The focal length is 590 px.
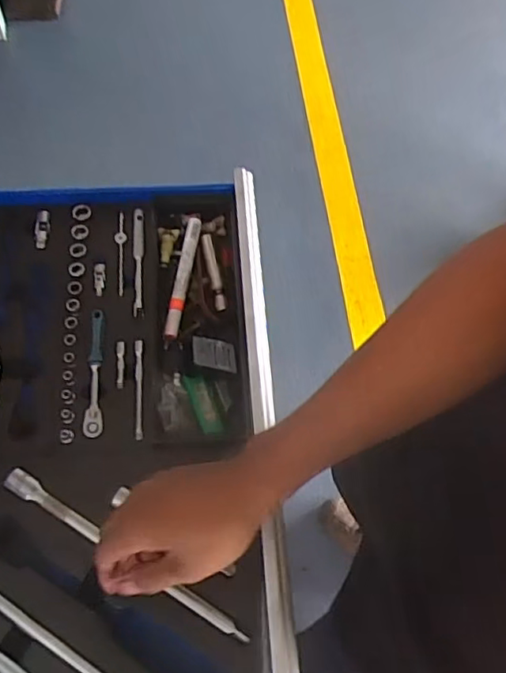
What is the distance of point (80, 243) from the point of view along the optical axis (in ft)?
2.053

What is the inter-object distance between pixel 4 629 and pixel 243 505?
241mm

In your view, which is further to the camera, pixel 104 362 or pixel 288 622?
pixel 104 362

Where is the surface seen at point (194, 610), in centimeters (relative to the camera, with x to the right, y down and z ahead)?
(-5.0, 23.0, 49.4)

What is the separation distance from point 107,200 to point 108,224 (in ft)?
0.096

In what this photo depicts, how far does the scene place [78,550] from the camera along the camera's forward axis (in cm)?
50.8

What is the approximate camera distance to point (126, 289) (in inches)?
24.18

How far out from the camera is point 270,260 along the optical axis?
2.222 m

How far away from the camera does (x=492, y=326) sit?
37.2 cm

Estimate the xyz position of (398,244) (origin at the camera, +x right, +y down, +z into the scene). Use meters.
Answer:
(0.470, -0.300, 1.936)

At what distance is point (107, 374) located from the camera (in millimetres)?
573

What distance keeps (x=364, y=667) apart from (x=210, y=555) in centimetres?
16.5

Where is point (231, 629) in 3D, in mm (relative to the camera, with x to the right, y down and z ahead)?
(-18, 240, 485)

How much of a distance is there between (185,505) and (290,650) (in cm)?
14.5

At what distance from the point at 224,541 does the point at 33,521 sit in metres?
0.195

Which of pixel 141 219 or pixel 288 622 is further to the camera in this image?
pixel 141 219

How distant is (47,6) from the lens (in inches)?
84.70

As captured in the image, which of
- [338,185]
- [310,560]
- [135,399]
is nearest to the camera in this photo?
[135,399]

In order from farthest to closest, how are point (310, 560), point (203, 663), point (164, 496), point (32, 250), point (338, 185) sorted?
point (338, 185) → point (310, 560) → point (32, 250) → point (203, 663) → point (164, 496)

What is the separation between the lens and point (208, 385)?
59.2cm

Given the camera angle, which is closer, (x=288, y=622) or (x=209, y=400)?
(x=288, y=622)

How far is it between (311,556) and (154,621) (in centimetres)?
90.9

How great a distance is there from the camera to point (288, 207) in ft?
7.180
